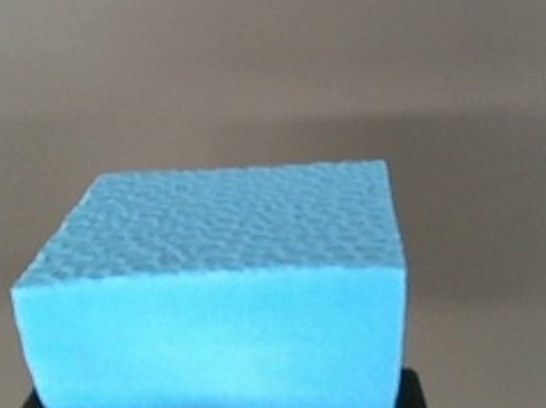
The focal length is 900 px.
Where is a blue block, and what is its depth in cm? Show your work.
Pixel: (210, 314)
Edge pixels: (42, 401), (392, 401)
Apparent size = 392 - 42 = 350 px
Real size ≈ 5.3 cm
Distance = focal length · real size / apparent size = 900 · 5.3 / 350 = 13.6 cm
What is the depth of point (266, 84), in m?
0.31
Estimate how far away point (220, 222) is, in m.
0.15
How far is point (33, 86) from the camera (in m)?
0.30
